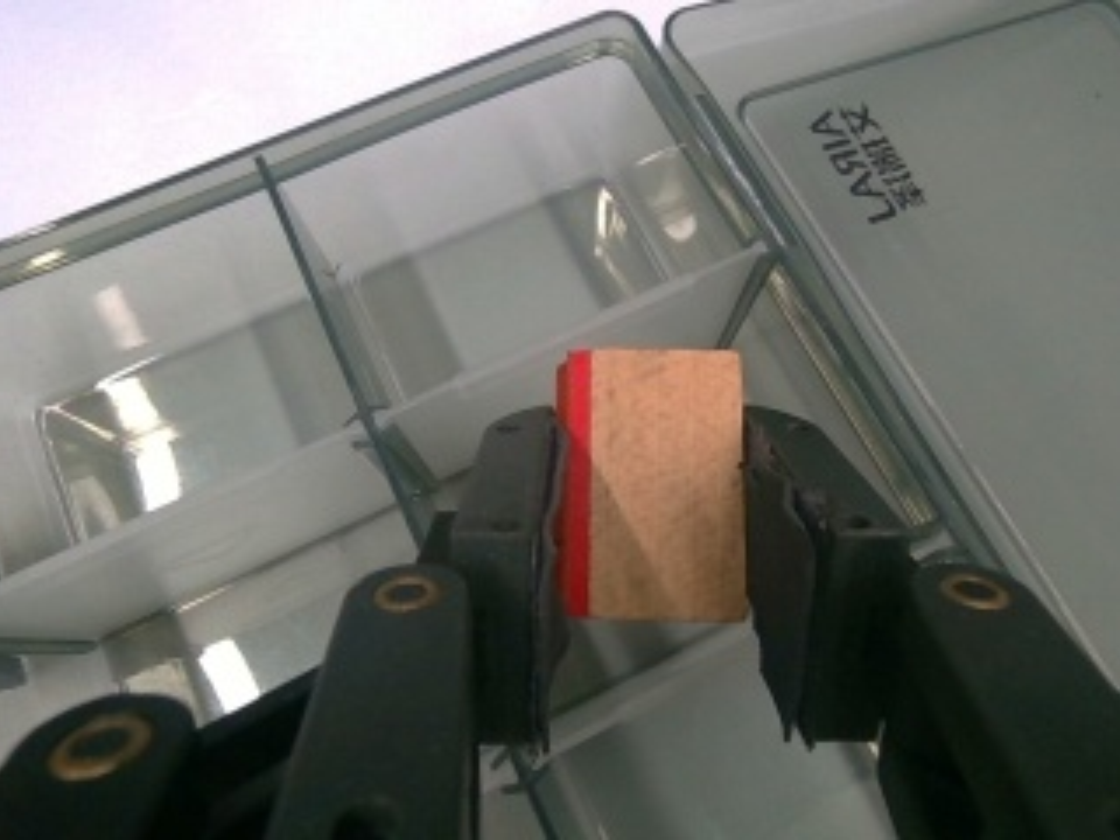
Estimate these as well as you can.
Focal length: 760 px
What is the depth value of the lid near [1030, 166]?
16.0 cm
How much jaw opening does the wooden block require?
1.9 cm
How big is the wooden block along its longest side?
2.9 cm
In this picture, how far from the camera is the wooden block?
8.5 cm
